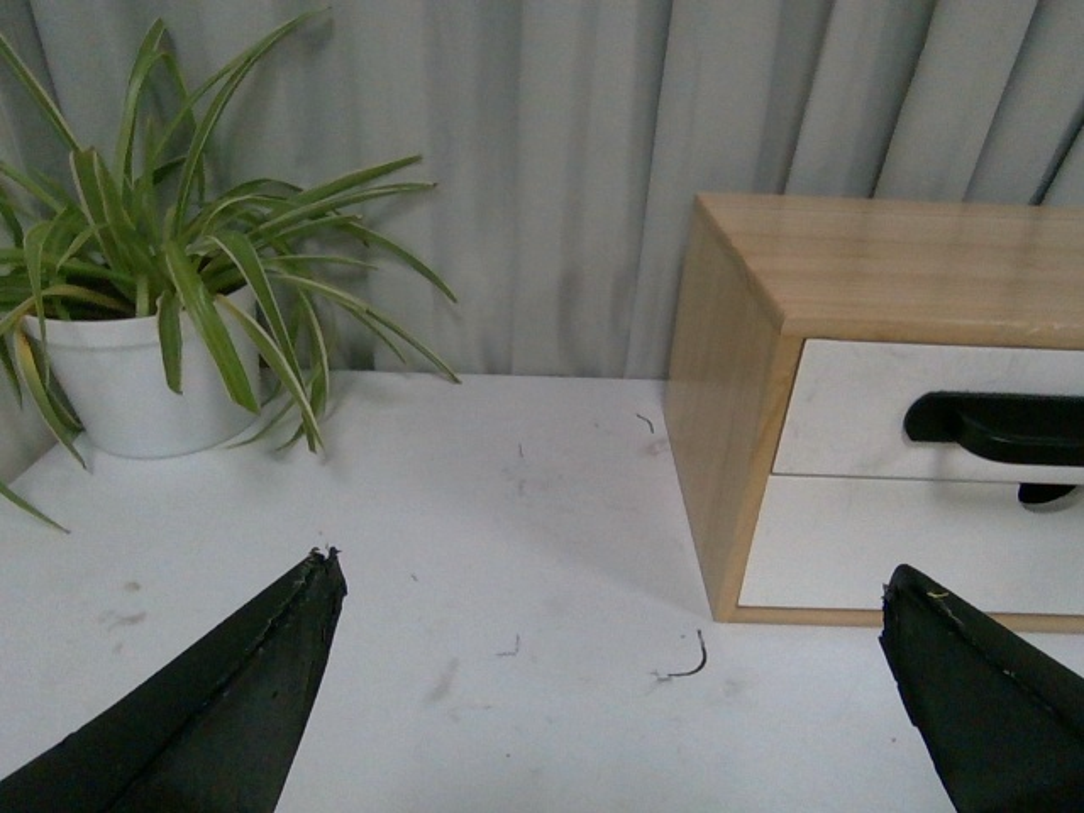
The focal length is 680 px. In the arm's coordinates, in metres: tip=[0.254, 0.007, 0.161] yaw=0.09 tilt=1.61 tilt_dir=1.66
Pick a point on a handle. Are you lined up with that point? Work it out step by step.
Handle: pixel (1003, 427)
Going straight down, the gripper lands: below the picture
Gap right in the picture ≈ 0.222 m
Gap up in the picture ≈ 0.209 m
Picture right, in the arm's axes = (cos(yaw), sin(yaw)) = (cos(0.09), sin(0.09)) = (0.996, 0.090)
Picture up, in the arm's axes = (-sin(yaw), cos(yaw)) = (-0.090, 0.996)
Move = gap right · picture right + gap up · picture up = 0.222 · (0.996, 0.090) + 0.209 · (-0.090, 0.996) = (0.202, 0.228) m
Target = tip + move = (0.254, 0.007) + (0.202, 0.228) = (0.456, 0.235) m
Length of the move = √(0.202² + 0.228²) = 0.305 m
Lined up (within 0.02 m)? 0.305 ≥ 0.02, so no
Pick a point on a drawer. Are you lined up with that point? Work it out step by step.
Drawer: pixel (856, 388)
Going straight down, the gripper lands: below the picture
Gap right in the picture ≈ 0.152 m
Gap up in the picture ≈ 0.227 m
Picture right, in the arm's axes = (cos(yaw), sin(yaw)) = (cos(0.09), sin(0.09)) = (0.996, 0.090)
Picture up, in the arm's axes = (-sin(yaw), cos(yaw)) = (-0.090, 0.996)
Move = gap right · picture right + gap up · picture up = 0.152 · (0.996, 0.090) + 0.227 · (-0.090, 0.996) = (0.131, 0.240) m
Target = tip + move = (0.254, 0.007) + (0.131, 0.240) = (0.385, 0.247) m
Length of the move = √(0.131² + 0.240²) = 0.273 m
Lined up (within 0.02 m)? 0.273 ≥ 0.02, so no
